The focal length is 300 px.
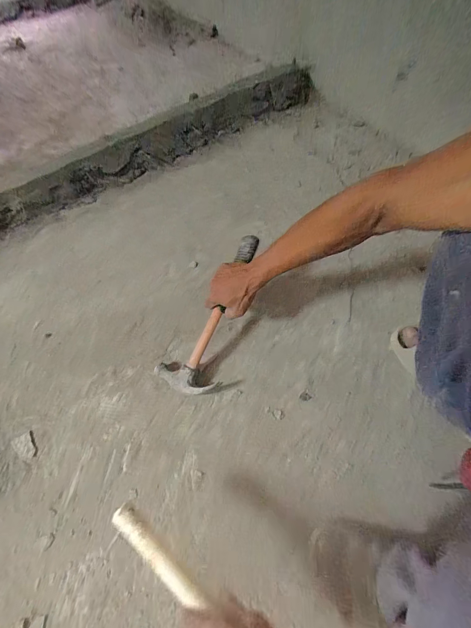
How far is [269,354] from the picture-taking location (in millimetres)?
614

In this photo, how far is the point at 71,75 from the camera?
1067 millimetres

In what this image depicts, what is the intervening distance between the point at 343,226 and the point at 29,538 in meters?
0.67

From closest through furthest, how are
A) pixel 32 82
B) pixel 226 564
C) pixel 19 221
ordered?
pixel 226 564 < pixel 19 221 < pixel 32 82

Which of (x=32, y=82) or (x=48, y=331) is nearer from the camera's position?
(x=48, y=331)

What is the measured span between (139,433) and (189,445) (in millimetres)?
92

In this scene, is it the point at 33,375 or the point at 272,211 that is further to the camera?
the point at 272,211

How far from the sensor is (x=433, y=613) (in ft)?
0.52

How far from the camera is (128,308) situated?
677mm

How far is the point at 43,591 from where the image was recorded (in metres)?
0.45

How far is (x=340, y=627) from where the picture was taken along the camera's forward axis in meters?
0.41

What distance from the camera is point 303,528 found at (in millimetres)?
470

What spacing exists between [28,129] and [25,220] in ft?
1.43

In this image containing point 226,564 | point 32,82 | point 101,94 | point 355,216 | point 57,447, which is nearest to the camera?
point 355,216

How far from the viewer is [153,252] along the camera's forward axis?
740 millimetres

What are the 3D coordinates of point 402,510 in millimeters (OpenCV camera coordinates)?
(260, 305, 466)

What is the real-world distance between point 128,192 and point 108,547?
823mm

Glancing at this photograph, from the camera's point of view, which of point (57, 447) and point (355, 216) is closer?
point (355, 216)

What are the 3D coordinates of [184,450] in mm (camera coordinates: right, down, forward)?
(-90, 239, 526)

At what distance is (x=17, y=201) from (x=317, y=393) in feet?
2.81

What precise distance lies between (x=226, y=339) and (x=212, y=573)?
38.2 centimetres

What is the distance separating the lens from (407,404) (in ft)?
1.79

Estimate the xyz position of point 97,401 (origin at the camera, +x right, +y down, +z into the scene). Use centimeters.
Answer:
(-26.4, 16.7, 57.4)
